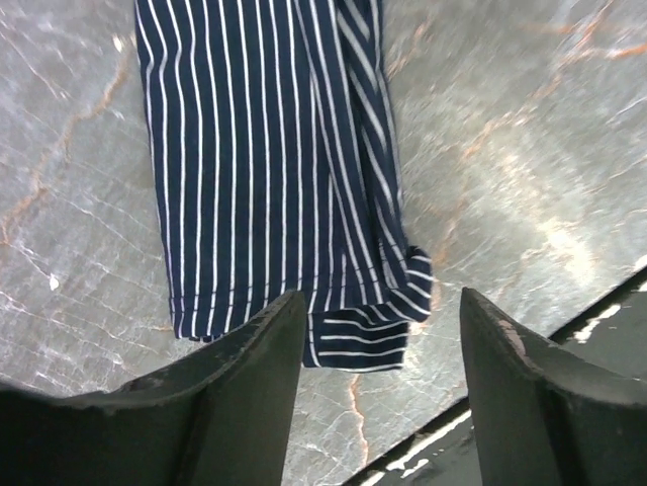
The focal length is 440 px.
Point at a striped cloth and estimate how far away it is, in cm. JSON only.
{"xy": [268, 110], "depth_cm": 17.6}
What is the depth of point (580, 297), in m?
0.200
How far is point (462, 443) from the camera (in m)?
0.213
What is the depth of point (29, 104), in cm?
17.4
